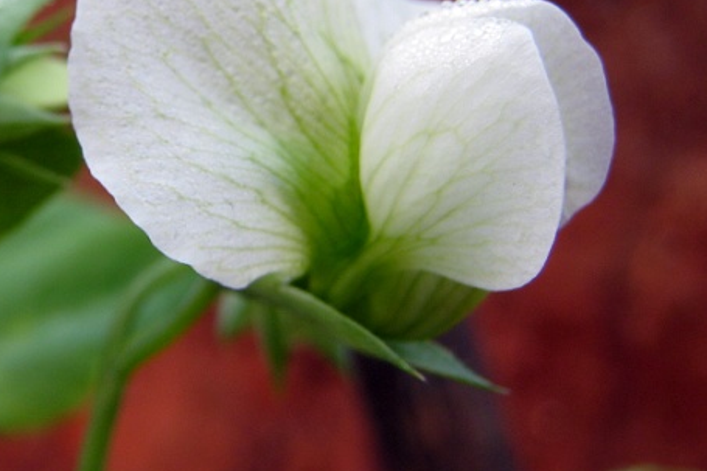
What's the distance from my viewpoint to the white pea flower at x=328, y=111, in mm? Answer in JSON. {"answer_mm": 118}
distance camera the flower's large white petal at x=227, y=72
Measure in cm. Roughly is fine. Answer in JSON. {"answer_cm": 11}
